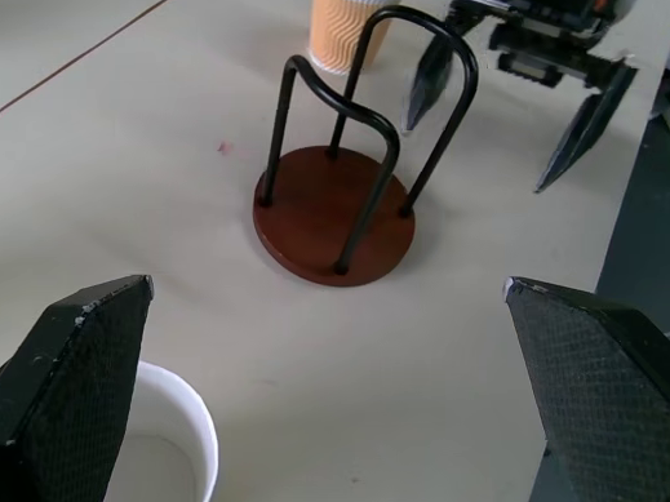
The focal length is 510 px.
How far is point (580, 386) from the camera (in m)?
0.08
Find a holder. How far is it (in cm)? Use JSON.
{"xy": [310, 225], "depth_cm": 31.2}
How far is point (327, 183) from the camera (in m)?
0.33
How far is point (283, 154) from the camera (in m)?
0.35
